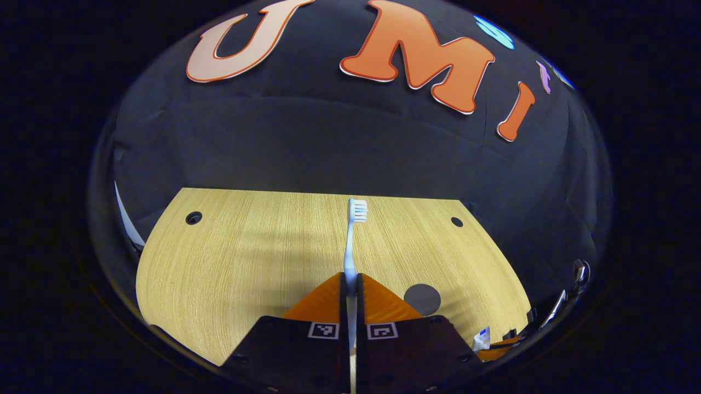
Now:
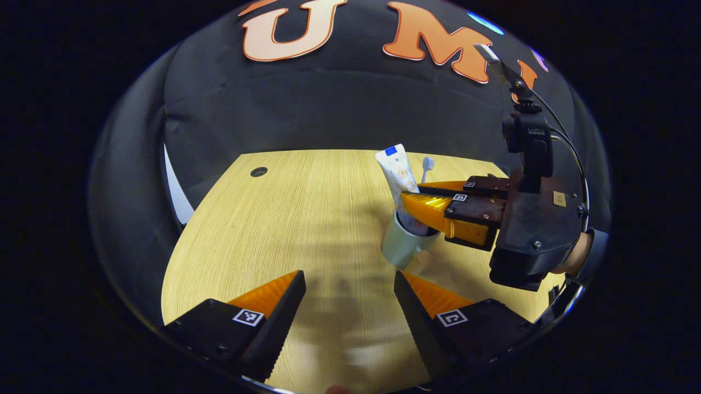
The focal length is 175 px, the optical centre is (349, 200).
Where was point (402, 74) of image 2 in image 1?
[362, 102]
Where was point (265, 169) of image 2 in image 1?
[200, 215]
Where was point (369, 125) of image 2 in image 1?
[314, 166]
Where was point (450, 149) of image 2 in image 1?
[412, 190]
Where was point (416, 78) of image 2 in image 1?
[379, 107]
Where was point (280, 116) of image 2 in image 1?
[214, 152]
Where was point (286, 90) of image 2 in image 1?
[219, 122]
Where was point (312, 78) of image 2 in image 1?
[247, 107]
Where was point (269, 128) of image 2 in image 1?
[204, 165]
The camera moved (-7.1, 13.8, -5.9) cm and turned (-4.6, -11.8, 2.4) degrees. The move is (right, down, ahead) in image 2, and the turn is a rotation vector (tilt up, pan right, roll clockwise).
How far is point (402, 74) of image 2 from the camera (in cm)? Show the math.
Match in image 1: (362, 102)
Lens distortion: too large to triangulate
Depth ≈ 37.3 cm
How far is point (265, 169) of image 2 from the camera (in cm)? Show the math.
Match in image 1: (200, 215)
Lens distortion: too large to triangulate
Depth ≈ 49.4 cm
